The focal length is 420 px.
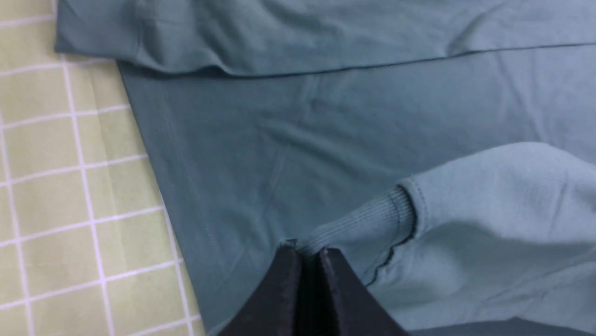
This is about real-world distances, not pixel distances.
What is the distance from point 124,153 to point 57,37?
10.0 centimetres

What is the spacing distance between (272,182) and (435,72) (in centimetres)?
17.4

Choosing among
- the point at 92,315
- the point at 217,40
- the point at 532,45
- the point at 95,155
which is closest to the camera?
the point at 92,315

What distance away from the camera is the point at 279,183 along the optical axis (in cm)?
31.5

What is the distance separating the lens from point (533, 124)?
0.375 m

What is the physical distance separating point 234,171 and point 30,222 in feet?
0.450

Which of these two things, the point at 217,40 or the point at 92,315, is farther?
the point at 217,40

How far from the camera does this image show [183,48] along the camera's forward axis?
1.051ft

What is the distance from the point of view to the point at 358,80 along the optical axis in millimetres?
347

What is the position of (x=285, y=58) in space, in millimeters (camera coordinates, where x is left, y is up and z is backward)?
(12, 93, -338)

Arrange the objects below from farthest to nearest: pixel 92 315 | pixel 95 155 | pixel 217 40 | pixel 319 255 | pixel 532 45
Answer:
pixel 532 45 → pixel 217 40 → pixel 95 155 → pixel 92 315 → pixel 319 255

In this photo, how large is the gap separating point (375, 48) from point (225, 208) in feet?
0.606

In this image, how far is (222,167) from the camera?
310mm

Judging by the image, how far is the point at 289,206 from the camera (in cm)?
31.2

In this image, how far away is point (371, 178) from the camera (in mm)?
328

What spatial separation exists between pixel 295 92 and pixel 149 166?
0.408ft

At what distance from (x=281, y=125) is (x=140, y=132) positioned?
10.3 centimetres

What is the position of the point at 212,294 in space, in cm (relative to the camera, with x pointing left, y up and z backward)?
(6.0, -8.3, -28.9)

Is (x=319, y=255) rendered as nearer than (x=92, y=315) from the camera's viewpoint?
Yes

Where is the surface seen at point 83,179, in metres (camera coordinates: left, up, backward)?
(0.149, -0.004, -0.290)

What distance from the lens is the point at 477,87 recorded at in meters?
0.370

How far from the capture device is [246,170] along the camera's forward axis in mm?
312

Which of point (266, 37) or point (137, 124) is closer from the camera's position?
point (137, 124)
